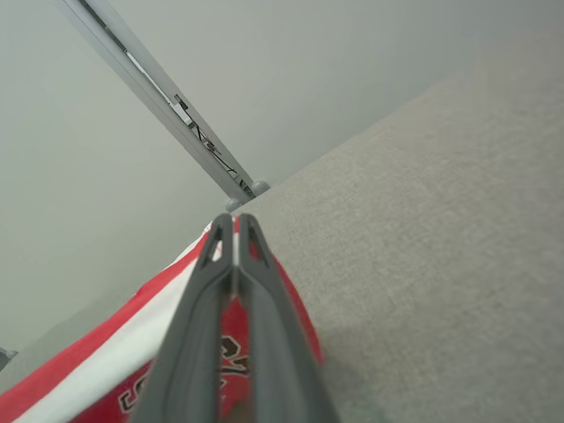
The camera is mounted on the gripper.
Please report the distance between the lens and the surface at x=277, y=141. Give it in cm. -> 64.7 cm
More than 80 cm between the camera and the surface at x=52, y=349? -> No
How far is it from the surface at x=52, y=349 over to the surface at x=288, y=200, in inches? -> 18.5 in
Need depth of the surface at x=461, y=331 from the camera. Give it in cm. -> 15.7 cm
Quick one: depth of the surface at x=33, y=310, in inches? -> 31.5 in
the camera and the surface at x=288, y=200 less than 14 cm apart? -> No
